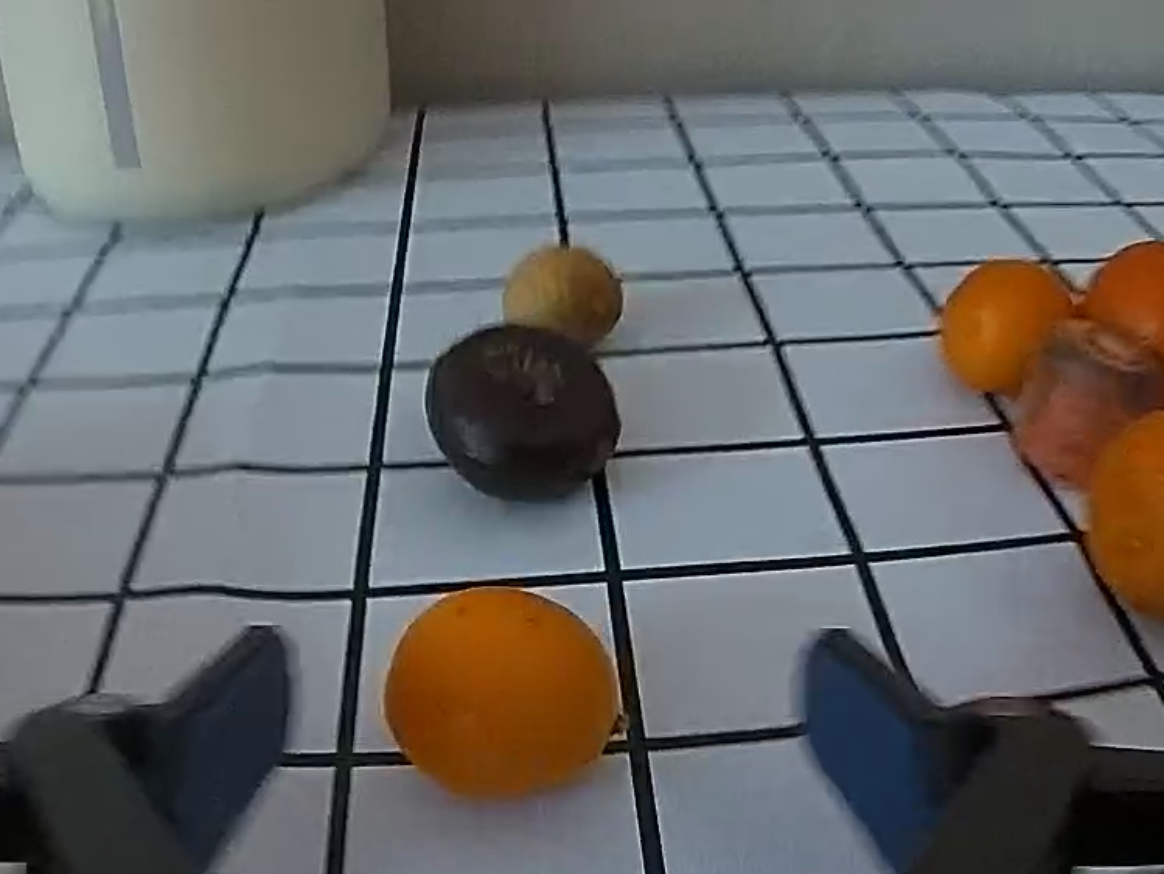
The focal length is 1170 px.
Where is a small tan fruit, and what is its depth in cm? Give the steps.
Position in the image: (564, 293)
Endpoints: (509, 274), (621, 309)
Size in the image = √((621 - 509)² + (309 - 274)²) = 117 px
Actual size ≈ 2.8 cm
Depth = focal length · actual size / size in the image = 1170 · 2.8 / 117 = 28.0 cm
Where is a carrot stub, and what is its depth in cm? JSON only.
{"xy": [1087, 394], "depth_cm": 22.2}
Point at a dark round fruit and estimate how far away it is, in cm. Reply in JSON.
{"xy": [522, 411], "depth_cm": 22.9}
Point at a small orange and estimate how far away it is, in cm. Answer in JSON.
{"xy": [502, 689], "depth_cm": 16.1}
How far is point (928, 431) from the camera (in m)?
0.254
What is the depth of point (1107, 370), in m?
0.222
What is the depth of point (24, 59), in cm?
33.4
